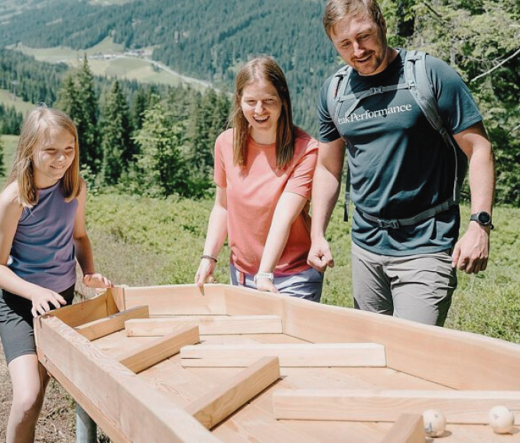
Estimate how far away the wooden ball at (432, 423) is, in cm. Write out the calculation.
Endpoints: (433, 409), (433, 437)
True span ≈ 8.3 cm
Span in the image = 437 − 409 = 28 px
Focal length ≈ 540 px
Depth = focal length × true span ÷ span in the image = 540 × 8.3 ÷ 28 = 160.1 cm
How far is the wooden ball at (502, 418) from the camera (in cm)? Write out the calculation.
Endpoints: (501, 405), (501, 434)
True span ≈ 8.5 cm
Span in the image = 434 − 405 = 29 px
Depth = focal length × true span ÷ span in the image = 540 × 8.5 ÷ 29 = 158.3 cm
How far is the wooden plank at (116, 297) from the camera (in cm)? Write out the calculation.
Endpoints: (119, 285), (119, 311)
True span ≈ 16.1 cm
Span in the image = 311 − 285 = 26 px
Depth = focal length × true span ÷ span in the image = 540 × 16.1 ÷ 26 = 334.4 cm
